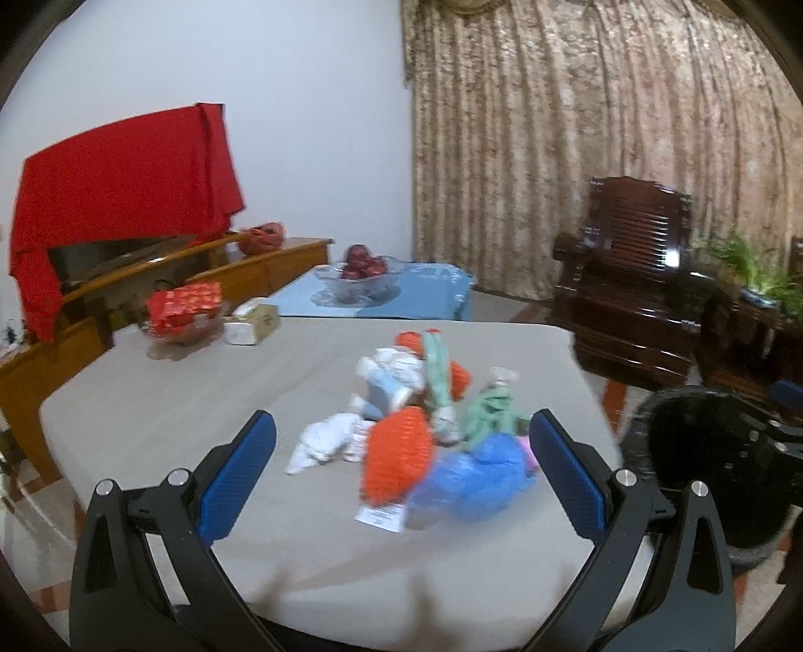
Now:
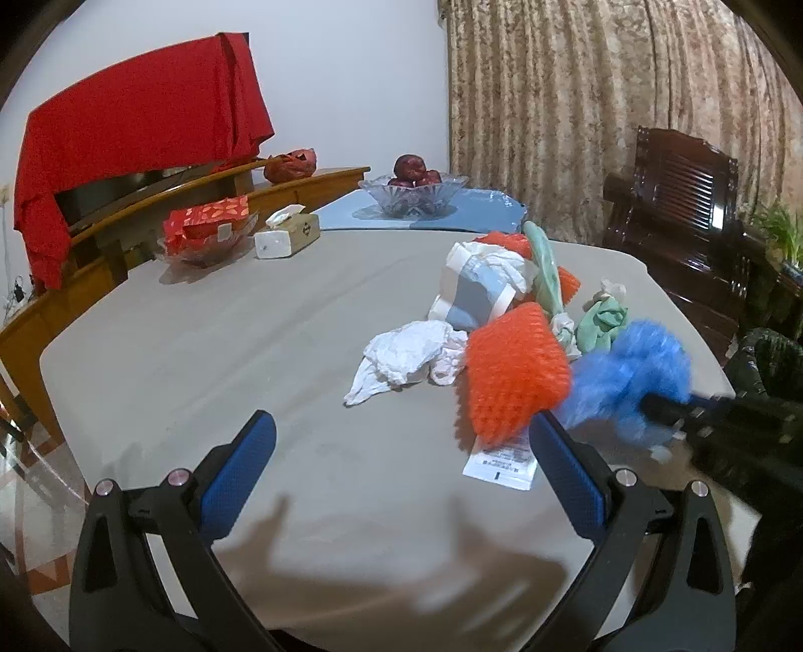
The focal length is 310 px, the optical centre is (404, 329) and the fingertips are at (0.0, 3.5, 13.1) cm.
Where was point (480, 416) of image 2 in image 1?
[367, 485]
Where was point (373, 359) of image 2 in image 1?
[304, 443]
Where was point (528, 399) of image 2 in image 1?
[395, 478]
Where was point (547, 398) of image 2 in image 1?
[408, 479]
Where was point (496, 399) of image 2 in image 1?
[375, 476]
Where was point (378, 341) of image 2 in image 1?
[309, 430]
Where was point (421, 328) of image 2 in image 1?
[338, 420]
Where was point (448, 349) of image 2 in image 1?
[357, 435]
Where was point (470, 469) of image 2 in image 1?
[360, 517]
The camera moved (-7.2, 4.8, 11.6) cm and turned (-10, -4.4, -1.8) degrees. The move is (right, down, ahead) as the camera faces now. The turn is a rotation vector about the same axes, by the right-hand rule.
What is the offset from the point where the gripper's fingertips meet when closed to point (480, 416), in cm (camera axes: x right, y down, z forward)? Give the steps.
Same point in image 1: (367, 485)
Lens distortion: too large to triangulate
Estimated depth ≈ 19.1 cm
Right of the camera ≈ 4.9 cm
Down from the camera ≈ 5.6 cm
Offset = (right, down, depth) − fingertips = (4.9, 5.6, 19.1) − (0.0, 3.5, 13.1) = (4.9, 2.1, 6.0) cm
Between the fingers? no
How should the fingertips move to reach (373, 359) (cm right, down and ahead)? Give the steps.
Same point in image 1: (304, 443)
Lens distortion: too large to triangulate
Estimated depth ≈ 26.0 cm
Right of the camera = (x − centre x) × depth ÷ focal length = (373 − 404) × 26.0 ÷ 310 = -2.6 cm
Down from the camera = (y − centre y) × depth ÷ focal length = (359 − 329) × 26.0 ÷ 310 = 2.5 cm
Offset = (right, down, depth) − fingertips = (-2.6, 2.5, 26.0) − (0.0, 3.5, 13.1) = (-2.6, -1.0, 12.9) cm
Between the fingers? no
